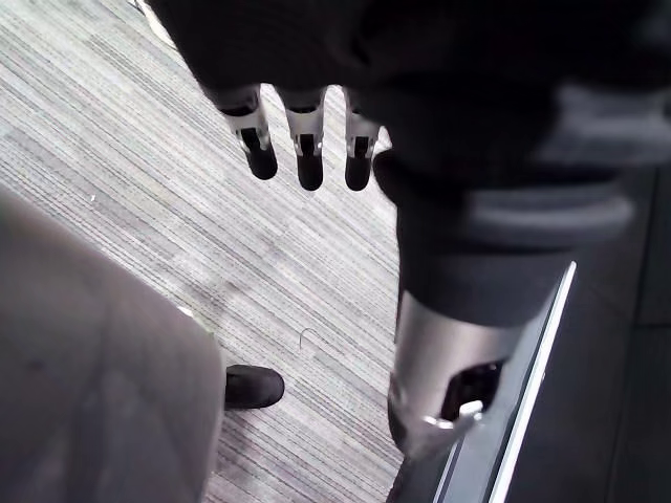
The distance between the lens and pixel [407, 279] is 7.8 cm.
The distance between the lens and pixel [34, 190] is 49.9 cm.
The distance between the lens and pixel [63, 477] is 15.7 cm.
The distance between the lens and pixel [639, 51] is 4.2 cm.
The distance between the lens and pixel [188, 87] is 63.2 cm.
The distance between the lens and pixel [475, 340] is 7.6 cm.
